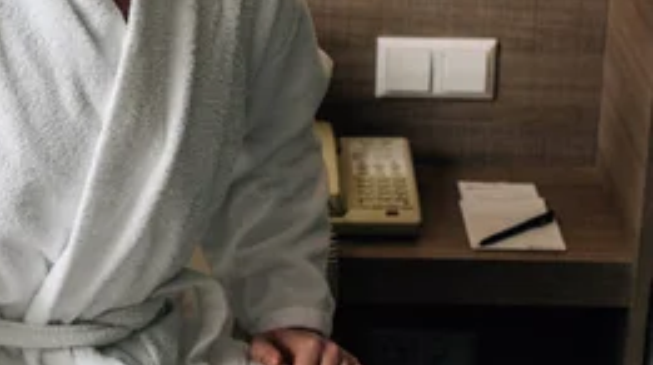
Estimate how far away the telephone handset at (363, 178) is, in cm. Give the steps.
Edge pixels: (369, 136), (369, 234)
True span across the line of sight ≈ 12.6 cm
Apparent span = 234 − 136 = 98 px
Focal length ≈ 1870 px
Depth = focal length × true span / apparent span = 1870 × 12.6 / 98 = 240.4 cm
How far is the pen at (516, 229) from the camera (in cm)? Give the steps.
Edge pixels: (478, 248), (554, 214)
True span across the line of sight ≈ 10.5 cm
Apparent span = √((554 − 478)² + (248 − 214)²) = 83 px
Depth = focal length × true span / apparent span = 1870 × 10.5 / 83 = 236.6 cm
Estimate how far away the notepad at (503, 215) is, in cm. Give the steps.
Edge pixels: (461, 217), (557, 219)
True span across the line of sight ≈ 12.4 cm
Apparent span = √((557 − 461)² + (219 − 217)²) = 96 px
Depth = focal length × true span / apparent span = 1870 × 12.4 / 96 = 241.5 cm
